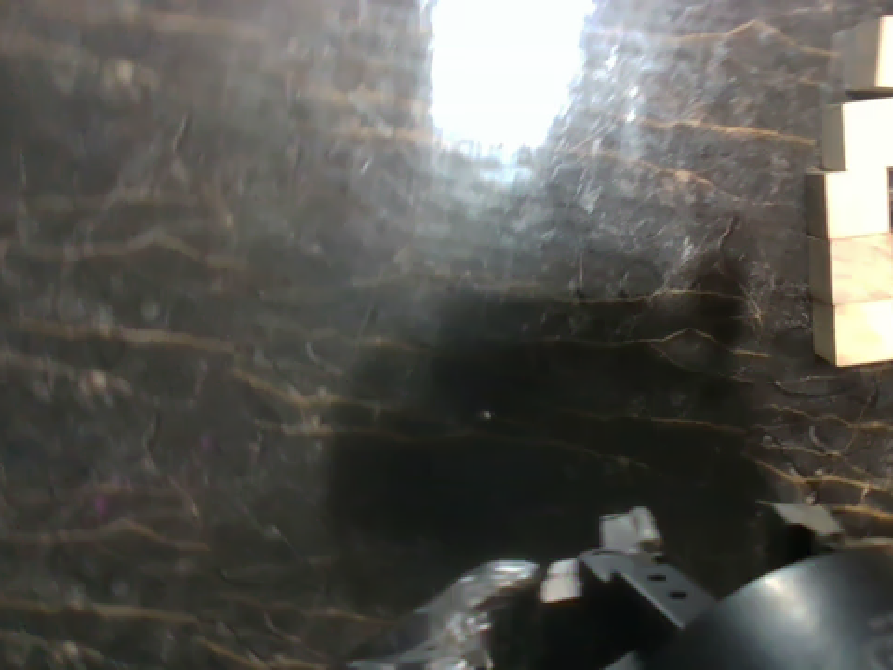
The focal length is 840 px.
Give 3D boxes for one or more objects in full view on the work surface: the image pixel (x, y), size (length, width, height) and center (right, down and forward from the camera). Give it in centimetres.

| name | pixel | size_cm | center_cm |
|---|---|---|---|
| wooden cube | [839, 203] | [3.1, 3.0, 2.9] | [18.6, -6.3, 37.6] |

